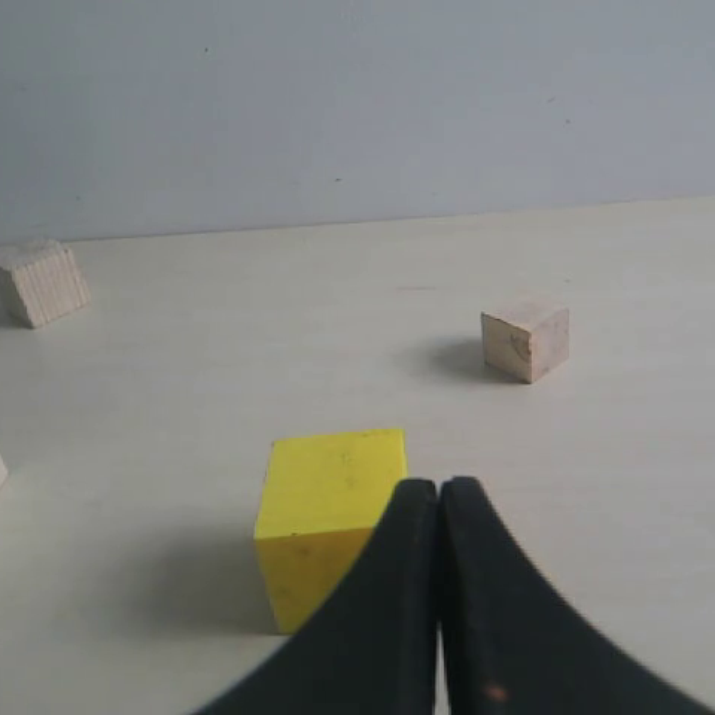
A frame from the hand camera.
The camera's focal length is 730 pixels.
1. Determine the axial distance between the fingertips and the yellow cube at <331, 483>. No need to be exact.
Approx. 7 inches.
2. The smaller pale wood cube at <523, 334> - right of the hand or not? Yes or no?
Yes.
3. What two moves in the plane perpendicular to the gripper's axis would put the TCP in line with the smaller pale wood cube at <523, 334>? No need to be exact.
Right: 2 inches / down: 3 inches.
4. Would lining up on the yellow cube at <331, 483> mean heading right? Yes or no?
No.
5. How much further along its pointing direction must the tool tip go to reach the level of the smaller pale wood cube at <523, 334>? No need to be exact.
Approx. 12 inches.
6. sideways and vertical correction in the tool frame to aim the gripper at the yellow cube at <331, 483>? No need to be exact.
Left: 2 inches / down: 4 inches.
